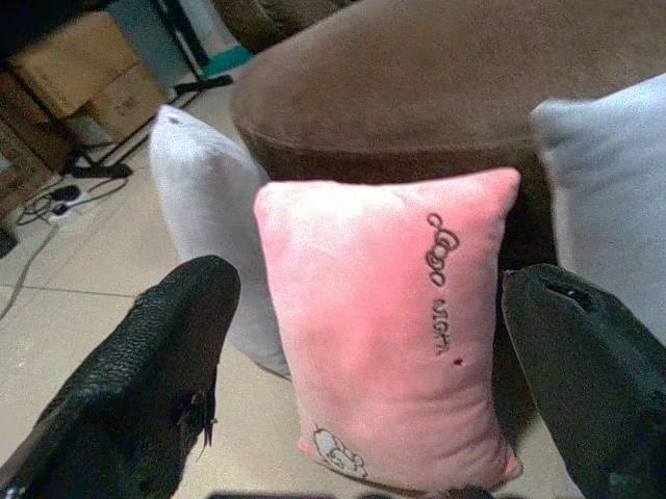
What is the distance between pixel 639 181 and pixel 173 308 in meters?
0.300

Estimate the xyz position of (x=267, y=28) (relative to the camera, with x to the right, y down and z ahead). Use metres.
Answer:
(-0.108, -0.347, 0.664)

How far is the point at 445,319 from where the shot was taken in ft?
1.206

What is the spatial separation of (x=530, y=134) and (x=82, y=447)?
0.359m

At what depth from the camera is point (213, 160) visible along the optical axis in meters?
0.471

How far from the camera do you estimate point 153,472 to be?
0.064 m

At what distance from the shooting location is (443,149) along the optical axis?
0.373 m

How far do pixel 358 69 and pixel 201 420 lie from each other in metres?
0.423

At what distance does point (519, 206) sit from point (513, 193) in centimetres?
3.9

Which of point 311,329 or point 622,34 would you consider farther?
point 311,329

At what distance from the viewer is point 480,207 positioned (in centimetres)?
34.9

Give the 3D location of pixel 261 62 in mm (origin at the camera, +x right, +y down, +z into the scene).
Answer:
(-105, -262, 595)

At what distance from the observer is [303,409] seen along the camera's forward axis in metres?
0.490

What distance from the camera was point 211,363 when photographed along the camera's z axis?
82 mm

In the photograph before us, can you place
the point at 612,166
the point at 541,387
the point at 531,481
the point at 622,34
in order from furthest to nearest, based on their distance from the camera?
the point at 531,481
the point at 622,34
the point at 612,166
the point at 541,387

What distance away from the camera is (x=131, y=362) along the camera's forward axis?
6.0cm

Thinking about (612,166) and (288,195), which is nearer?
(612,166)

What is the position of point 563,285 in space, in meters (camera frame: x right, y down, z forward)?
(0.044, 0.007, 0.083)

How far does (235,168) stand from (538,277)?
444 mm

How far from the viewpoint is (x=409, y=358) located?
382 mm

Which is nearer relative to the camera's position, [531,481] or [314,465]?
[531,481]

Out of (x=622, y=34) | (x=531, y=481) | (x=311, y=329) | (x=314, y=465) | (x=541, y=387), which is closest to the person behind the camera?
(x=541, y=387)

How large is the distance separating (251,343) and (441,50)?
46.3 centimetres
